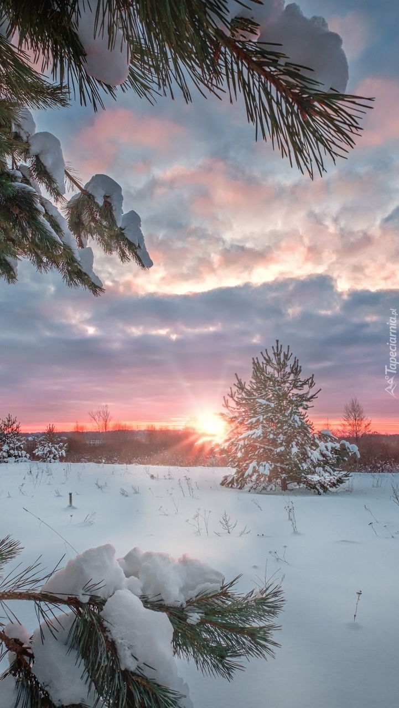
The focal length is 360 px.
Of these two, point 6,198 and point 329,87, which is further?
point 6,198

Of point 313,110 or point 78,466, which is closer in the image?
point 313,110

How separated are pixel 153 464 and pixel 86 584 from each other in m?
19.7

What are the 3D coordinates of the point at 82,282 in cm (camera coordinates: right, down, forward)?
(-96, -59, 297)

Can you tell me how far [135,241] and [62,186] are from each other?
0.67 meters

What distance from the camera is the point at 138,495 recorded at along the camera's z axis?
8.31 metres

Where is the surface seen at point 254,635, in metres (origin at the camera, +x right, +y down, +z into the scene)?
(0.16, 0.83, 1.06)

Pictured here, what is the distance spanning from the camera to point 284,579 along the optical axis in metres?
3.74

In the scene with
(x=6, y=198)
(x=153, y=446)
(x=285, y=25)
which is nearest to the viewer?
(x=285, y=25)

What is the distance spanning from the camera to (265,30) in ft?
2.28

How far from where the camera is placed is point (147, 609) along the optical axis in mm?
967

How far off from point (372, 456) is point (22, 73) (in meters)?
24.6

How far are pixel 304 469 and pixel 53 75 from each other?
990 cm

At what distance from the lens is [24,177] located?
253cm

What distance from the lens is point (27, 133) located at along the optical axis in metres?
2.53

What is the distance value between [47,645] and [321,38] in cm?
146

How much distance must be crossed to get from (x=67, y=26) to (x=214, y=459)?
1876 centimetres

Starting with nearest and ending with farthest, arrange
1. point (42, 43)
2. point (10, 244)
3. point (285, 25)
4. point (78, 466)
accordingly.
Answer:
point (285, 25)
point (42, 43)
point (10, 244)
point (78, 466)

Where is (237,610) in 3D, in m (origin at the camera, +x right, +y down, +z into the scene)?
(0.11, 0.77, 1.09)

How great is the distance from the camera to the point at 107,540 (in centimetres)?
494

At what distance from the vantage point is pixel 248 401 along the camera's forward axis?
1071 cm

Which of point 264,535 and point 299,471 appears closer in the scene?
point 264,535

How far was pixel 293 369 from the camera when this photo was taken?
10414 mm
